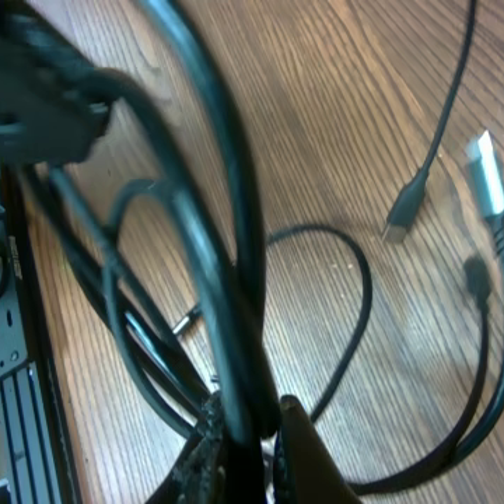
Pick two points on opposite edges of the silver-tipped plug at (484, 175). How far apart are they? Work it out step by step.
Physical size ≈ 4.8 cm
Edges: (476, 139), (495, 216)
Size in pixels = √((495 - 476)² + (216 - 139)²) = 79 px
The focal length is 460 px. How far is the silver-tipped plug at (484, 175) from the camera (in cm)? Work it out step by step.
Distance from the camera = focal length × physical size / size in pixels = 460 × 4.8 / 79 = 27.9 cm
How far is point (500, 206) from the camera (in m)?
0.258
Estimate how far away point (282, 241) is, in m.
0.320
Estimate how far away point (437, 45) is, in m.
0.290
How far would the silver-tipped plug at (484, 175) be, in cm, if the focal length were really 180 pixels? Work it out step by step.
Distance from the camera = focal length × physical size / size in pixels = 180 × 4.8 / 79 = 10.9 cm
